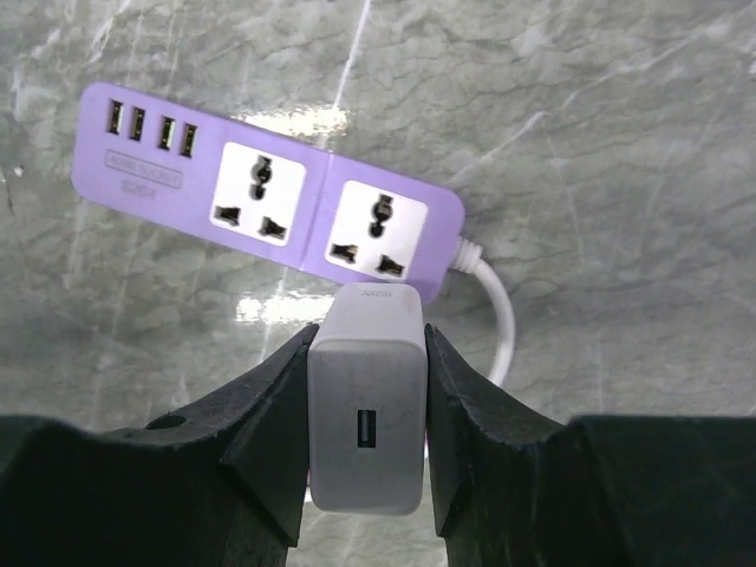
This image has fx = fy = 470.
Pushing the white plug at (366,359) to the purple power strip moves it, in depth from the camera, farther
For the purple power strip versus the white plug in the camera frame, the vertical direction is up.
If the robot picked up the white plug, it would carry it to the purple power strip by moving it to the left in the frame.
